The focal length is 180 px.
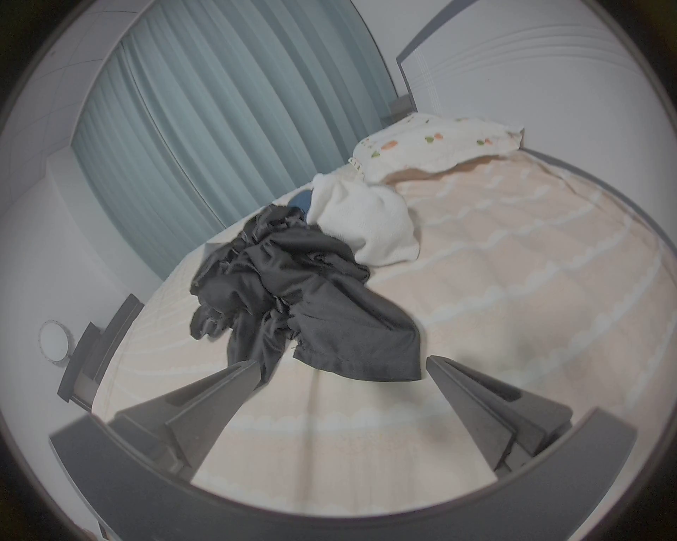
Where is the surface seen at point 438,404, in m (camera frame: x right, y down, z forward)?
(0.076, 0.101, 0.108)

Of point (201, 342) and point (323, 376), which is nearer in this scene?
point (323, 376)

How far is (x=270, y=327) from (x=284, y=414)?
0.10 metres

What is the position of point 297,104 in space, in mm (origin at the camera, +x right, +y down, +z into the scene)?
(-267, -1108, 933)

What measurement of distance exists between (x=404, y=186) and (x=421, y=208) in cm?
10.3

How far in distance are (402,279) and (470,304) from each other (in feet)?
0.27

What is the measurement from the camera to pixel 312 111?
97.3 cm

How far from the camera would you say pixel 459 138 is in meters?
0.32

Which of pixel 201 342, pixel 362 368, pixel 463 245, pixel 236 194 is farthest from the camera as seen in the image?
pixel 236 194

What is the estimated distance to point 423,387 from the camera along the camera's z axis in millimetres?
123

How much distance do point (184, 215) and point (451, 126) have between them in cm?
209.7

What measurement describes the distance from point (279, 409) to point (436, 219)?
33.0cm

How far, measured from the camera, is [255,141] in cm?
107.7

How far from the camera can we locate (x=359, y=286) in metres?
0.20

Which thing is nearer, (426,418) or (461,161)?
(426,418)

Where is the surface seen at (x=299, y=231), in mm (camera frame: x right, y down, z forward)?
(-53, -55, 246)

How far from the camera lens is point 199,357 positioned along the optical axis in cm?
27.0

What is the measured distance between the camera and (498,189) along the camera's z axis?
24.6 centimetres

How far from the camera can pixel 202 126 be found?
94.7cm

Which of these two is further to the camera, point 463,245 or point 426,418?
point 463,245

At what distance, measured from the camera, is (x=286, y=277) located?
0.21 m

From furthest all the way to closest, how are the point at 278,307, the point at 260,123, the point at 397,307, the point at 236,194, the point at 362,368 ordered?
the point at 236,194, the point at 260,123, the point at 278,307, the point at 397,307, the point at 362,368

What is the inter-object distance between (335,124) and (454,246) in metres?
1.30
